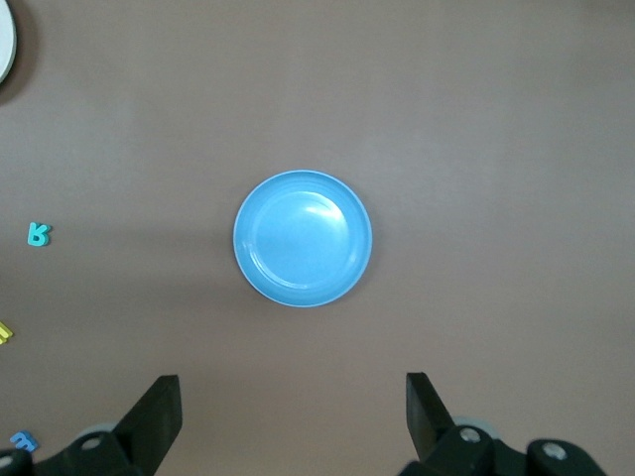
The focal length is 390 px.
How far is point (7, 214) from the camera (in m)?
0.578
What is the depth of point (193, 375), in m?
0.593
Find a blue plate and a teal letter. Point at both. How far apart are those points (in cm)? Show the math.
Blue plate: at (303, 233), depth ≈ 56.7 cm
Teal letter: at (38, 232), depth ≈ 57.2 cm
Difference in the image plane ≈ 39.9 cm
Depth difference = 57.2 − 56.7 = 0.5 cm
Straight-line distance = √(difference in the image plane² + depth difference²) = √(39.9² + 0.5²) = 39.9 cm
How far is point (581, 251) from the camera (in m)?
0.564
